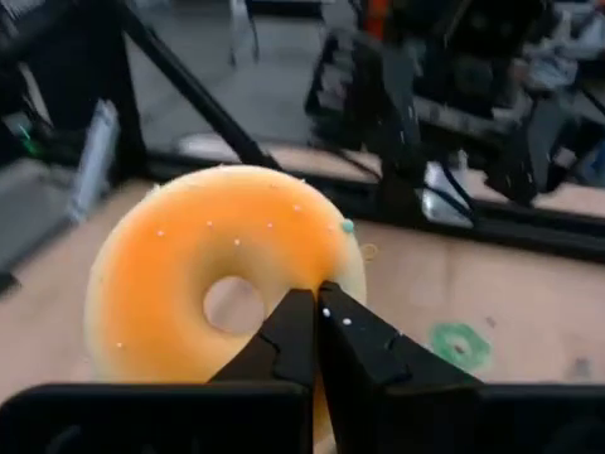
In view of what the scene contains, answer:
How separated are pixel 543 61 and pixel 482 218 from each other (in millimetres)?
1582

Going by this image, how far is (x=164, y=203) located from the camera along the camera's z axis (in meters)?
0.11

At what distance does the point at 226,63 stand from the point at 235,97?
66.7 centimetres

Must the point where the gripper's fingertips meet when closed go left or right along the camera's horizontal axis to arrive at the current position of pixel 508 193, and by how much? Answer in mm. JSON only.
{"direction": "right", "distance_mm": 108}

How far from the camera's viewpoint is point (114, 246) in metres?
0.11

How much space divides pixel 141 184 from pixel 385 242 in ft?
1.11

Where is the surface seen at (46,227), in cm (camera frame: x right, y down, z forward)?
(-30.5, 0.1, 46.3)

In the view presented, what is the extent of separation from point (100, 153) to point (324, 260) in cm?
47.5

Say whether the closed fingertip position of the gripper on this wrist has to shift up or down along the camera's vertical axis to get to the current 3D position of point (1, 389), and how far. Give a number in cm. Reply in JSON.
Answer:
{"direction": "down", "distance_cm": 10.3}

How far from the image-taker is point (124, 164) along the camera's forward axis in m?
0.55

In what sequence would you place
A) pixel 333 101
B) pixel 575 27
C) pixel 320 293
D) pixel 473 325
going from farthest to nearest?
pixel 575 27 → pixel 473 325 → pixel 333 101 → pixel 320 293

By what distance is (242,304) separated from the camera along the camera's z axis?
378mm

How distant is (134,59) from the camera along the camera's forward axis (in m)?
0.51

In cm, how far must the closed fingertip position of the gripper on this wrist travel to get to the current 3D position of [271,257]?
1.6

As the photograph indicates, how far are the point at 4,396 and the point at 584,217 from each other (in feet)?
1.97

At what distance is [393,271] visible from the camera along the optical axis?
0.43 m

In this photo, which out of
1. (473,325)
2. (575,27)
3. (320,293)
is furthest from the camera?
(575,27)

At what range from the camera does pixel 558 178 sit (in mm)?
276

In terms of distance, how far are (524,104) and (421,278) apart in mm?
205

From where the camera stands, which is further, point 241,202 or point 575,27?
point 575,27

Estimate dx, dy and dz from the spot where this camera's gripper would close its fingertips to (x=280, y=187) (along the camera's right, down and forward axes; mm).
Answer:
(-10, -31, 8)

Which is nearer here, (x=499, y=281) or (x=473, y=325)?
(x=473, y=325)

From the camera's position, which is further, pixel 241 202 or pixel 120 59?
pixel 120 59

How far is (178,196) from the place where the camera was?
0.375 ft

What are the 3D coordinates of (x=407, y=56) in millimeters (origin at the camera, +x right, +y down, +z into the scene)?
(62, -101, 247)

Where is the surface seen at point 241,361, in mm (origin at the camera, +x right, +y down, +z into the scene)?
(-10, 21, 63)

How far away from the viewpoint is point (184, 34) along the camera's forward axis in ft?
13.06
